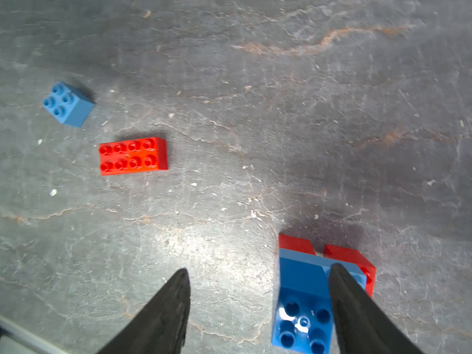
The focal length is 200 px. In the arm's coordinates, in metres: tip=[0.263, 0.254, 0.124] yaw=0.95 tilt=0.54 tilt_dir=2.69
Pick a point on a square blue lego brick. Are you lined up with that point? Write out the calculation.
Square blue lego brick: at (69, 106)
Spot straight below the gripper: (269, 231)
Error right in the picture ≈ -0.215 m
Error up in the picture ≈ 0.123 m
Picture right, in the arm's axes = (cos(yaw), sin(yaw)) = (cos(0.95), sin(0.95)) = (0.582, 0.813)
Picture up, in the arm's axes = (-sin(yaw), cos(yaw)) = (-0.813, 0.582)
Move = error right × picture right + error up × picture up = -0.215 × (0.582, 0.813) + 0.123 × (-0.813, 0.582) = (-0.225, -0.103) m
Goal = tip + move = (0.263, 0.254) + (-0.225, -0.103) = (0.038, 0.151) m
Length of the move = √((-0.225)² + (-0.103)²) = 0.247 m
Lined up (within 0.02 m)? 0.247 ≥ 0.02, so no
